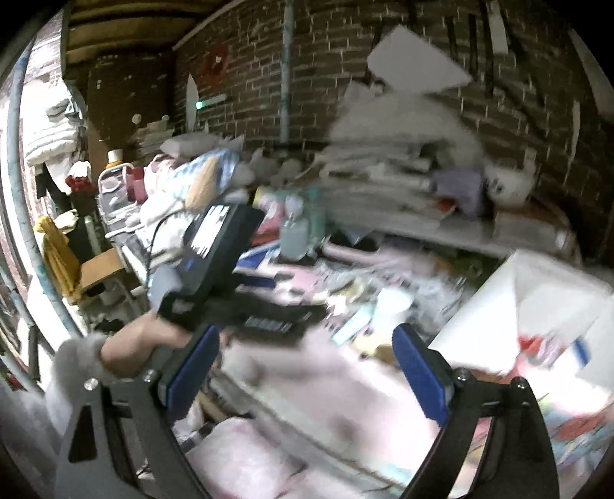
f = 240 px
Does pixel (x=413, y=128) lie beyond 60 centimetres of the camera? no
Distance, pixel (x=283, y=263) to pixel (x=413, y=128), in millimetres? roughly 398 millimetres
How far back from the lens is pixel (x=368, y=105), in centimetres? roughly 46.5 centimetres
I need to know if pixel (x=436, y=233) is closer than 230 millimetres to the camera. no
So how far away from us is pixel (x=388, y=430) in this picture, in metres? roughly 0.162 metres
